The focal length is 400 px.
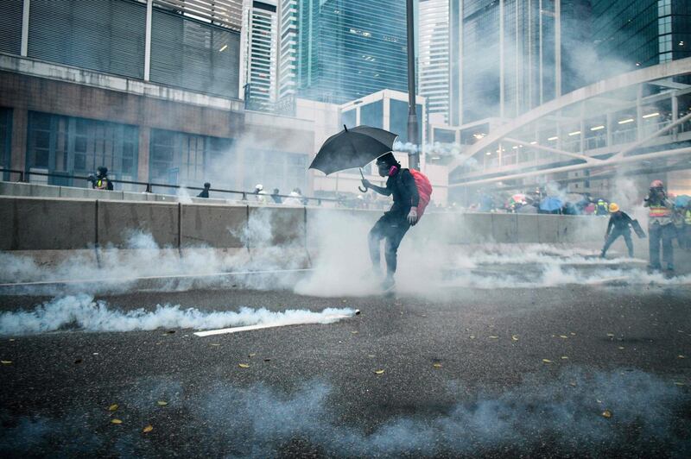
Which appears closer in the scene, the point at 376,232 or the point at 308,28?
the point at 376,232

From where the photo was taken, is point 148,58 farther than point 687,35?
No

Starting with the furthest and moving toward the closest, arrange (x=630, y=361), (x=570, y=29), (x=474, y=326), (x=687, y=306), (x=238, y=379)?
(x=570, y=29) → (x=687, y=306) → (x=474, y=326) → (x=630, y=361) → (x=238, y=379)

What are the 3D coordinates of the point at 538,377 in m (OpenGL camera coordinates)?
(1.24, -0.95, -2.59)

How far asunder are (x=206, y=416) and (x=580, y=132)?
74.9 meters

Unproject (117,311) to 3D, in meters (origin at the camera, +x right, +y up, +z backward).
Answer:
(-2.28, -0.83, -4.04)

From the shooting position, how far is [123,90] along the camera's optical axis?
23391 mm

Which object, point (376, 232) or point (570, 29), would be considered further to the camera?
point (570, 29)

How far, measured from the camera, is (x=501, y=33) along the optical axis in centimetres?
1986

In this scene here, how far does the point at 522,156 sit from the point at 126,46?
220 feet

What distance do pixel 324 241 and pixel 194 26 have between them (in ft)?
86.4

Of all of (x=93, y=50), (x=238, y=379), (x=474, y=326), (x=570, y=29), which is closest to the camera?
(x=238, y=379)

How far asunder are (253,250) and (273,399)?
4725 millimetres

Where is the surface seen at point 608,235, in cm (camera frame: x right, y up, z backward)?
(737, -18, -1130)

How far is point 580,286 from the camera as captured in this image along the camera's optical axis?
256 inches

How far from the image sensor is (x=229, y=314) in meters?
4.04

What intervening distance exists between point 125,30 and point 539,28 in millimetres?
24048

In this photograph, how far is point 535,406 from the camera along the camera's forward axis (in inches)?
85.1

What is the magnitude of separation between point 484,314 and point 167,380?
10.7 ft

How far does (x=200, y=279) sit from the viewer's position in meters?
5.77

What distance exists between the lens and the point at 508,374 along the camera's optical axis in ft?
8.63

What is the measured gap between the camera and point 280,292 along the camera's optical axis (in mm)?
5453

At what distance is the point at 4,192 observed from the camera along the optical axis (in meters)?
11.4
